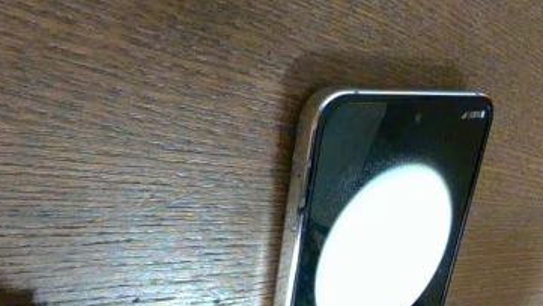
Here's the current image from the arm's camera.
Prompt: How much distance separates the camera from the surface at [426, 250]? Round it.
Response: about 15 centimeters

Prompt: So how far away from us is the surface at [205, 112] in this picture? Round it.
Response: about 11 centimeters

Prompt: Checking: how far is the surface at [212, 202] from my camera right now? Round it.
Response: about 11 centimeters

